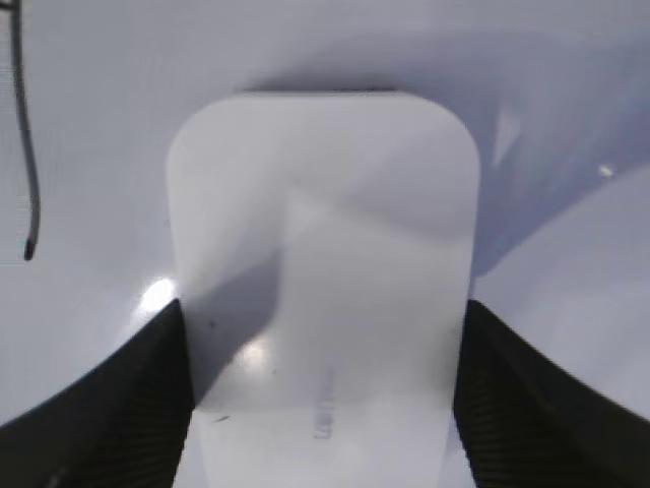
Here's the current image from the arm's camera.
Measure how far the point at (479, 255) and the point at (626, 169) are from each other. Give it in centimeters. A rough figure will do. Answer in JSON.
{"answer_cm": 4}
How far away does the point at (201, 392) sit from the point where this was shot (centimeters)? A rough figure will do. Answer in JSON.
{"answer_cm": 11}
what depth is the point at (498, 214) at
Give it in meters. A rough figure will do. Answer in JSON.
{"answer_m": 0.14}
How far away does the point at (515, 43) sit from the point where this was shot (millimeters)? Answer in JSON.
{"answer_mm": 115}
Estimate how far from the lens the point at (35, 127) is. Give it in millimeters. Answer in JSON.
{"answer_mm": 124}
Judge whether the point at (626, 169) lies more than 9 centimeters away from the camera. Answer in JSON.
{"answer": true}
